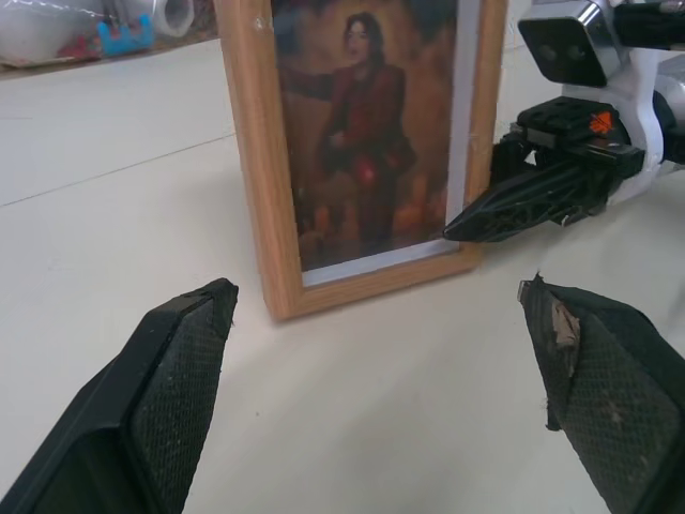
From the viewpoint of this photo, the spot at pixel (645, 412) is 6 cm away.
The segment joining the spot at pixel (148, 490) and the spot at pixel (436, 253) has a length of 18 cm.
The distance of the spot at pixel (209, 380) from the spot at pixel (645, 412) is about 8 cm.
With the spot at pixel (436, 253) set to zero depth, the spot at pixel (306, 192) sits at -4 cm.
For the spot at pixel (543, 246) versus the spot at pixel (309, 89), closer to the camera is the spot at pixel (309, 89).
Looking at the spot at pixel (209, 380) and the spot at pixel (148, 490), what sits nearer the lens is the spot at pixel (148, 490).
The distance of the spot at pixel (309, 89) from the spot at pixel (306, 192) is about 4 cm.
